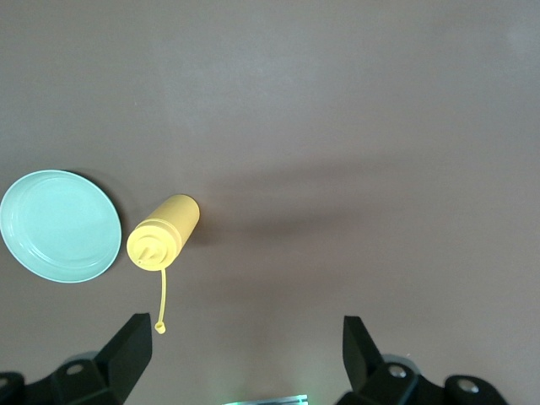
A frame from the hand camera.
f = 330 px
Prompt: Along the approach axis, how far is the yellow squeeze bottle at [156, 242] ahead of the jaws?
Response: roughly 23.5 centimeters

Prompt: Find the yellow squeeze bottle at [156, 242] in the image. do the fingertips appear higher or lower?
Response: lower

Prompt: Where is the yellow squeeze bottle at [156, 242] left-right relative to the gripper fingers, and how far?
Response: 12.8 centimeters to the left

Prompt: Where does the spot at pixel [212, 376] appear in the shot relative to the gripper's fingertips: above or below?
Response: below

